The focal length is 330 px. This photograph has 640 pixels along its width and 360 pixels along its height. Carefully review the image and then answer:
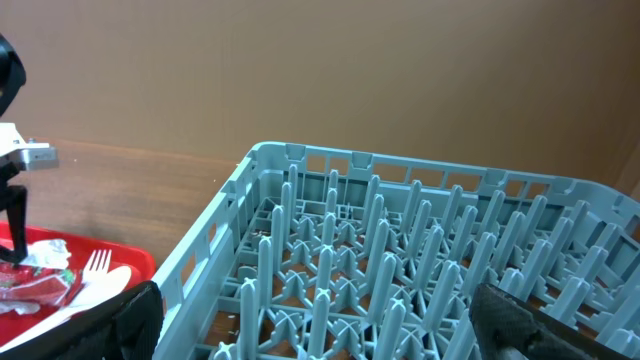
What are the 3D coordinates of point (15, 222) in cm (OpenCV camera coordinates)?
(-29.5, 4.2, 31.4)

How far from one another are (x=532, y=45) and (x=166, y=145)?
0.664 metres

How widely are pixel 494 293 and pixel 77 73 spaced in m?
0.742

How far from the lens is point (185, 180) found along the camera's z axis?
1.790ft

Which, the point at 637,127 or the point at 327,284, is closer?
the point at 327,284

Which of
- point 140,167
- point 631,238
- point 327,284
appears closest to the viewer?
point 327,284

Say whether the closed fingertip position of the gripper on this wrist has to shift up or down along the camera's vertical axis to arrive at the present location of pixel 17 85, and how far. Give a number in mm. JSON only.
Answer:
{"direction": "up", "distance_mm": 124}

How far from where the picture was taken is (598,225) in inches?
17.23

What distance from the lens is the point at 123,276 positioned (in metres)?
0.310

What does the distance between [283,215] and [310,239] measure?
0.053 meters

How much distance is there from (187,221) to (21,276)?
176mm

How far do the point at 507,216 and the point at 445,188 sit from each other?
10.6 cm

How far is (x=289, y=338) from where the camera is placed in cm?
27.7

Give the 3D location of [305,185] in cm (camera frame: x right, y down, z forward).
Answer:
(-1.7, 0.9, 48.1)

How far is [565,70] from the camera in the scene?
51.1 centimetres

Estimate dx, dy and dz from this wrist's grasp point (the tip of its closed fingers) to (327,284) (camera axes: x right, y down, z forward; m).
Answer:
(0.011, 0.072, 0.235)

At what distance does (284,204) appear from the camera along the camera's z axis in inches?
16.60

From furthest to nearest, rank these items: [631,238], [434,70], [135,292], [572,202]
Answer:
[434,70] > [572,202] > [631,238] > [135,292]

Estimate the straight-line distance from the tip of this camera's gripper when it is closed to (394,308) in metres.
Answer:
0.162

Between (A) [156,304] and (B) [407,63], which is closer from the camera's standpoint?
(A) [156,304]

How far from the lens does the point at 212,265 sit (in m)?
0.288

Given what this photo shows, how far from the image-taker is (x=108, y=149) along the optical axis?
2.058ft

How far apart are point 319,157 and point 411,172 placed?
133 mm

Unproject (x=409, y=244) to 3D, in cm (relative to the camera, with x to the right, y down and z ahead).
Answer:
(11.3, 8.0, 39.7)

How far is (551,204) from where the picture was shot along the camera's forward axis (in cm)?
46.5

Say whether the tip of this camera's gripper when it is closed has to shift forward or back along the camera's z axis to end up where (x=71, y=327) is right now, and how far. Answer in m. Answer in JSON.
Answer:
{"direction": "back", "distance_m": 0.030}

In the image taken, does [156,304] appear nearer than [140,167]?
Yes
